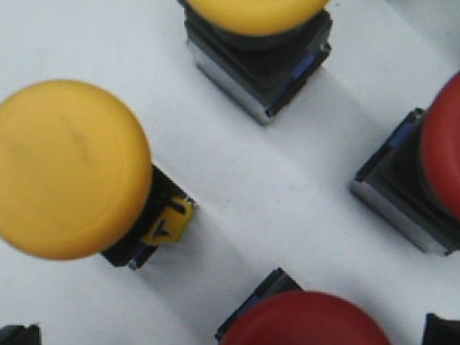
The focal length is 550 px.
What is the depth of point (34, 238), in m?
0.113
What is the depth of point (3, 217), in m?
0.113
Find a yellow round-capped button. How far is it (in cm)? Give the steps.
Pixel: (63, 169)
Edges: (62, 80), (62, 258)
Size in pixels = 258 - 80 = 178 px
Physical size ~ 3.7 cm
Depth = focal length * physical size / size in pixels = 550 * 3.7 / 178 = 11.4 cm
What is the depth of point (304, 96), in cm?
18.7
